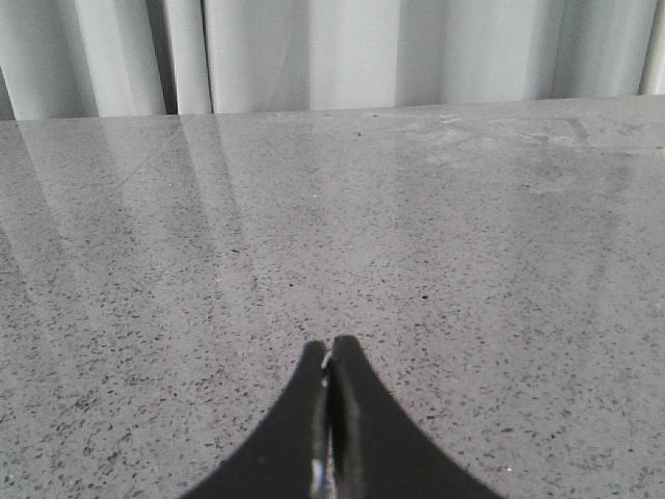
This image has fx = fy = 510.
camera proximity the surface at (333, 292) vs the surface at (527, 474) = surface at (527, 474)
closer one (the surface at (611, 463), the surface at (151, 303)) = surface at (611, 463)
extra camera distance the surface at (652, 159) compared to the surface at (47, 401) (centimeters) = 21.9
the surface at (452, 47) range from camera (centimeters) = 62.2
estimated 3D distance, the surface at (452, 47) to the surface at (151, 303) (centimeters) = 49.6
